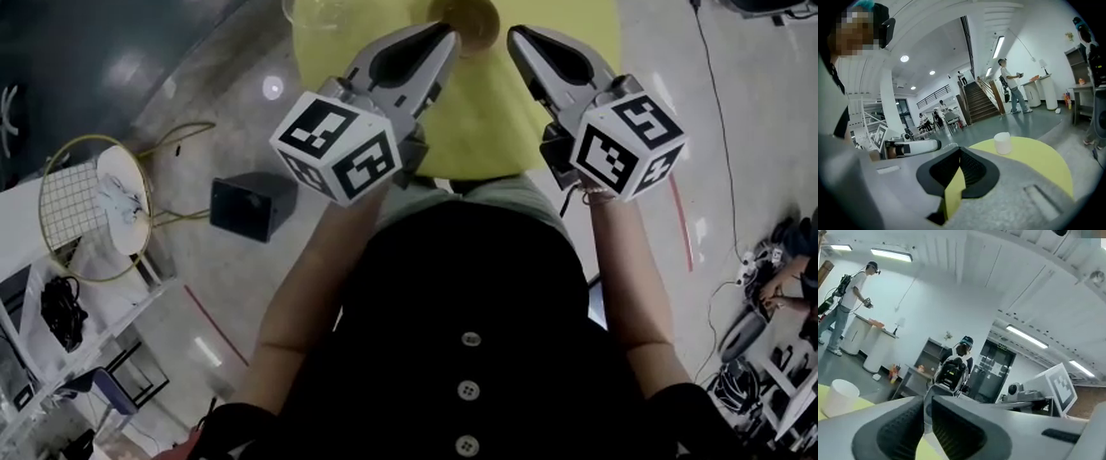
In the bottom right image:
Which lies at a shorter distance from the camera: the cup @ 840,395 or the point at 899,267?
The cup @ 840,395 is nearer.
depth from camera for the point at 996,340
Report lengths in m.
Maybe 4.113 m.
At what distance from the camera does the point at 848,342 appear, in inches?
Close to 65.1 in.
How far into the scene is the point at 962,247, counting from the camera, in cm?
I'd estimate 163.2 cm.
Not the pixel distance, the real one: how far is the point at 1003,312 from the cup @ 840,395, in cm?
Straight line: 355.2 cm.
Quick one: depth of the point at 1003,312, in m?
Its depth is about 3.321 m.
